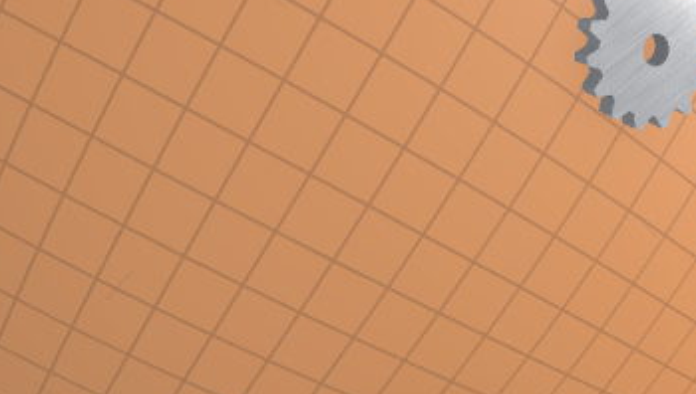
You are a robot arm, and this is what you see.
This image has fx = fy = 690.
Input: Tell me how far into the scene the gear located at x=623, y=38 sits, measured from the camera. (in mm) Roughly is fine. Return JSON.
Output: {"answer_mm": 223}
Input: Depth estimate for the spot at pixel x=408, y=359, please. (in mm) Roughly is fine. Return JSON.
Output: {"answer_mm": 262}
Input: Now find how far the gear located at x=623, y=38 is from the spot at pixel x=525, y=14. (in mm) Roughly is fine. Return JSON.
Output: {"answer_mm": 36}
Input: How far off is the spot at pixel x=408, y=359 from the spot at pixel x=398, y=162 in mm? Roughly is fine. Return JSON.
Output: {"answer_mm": 80}
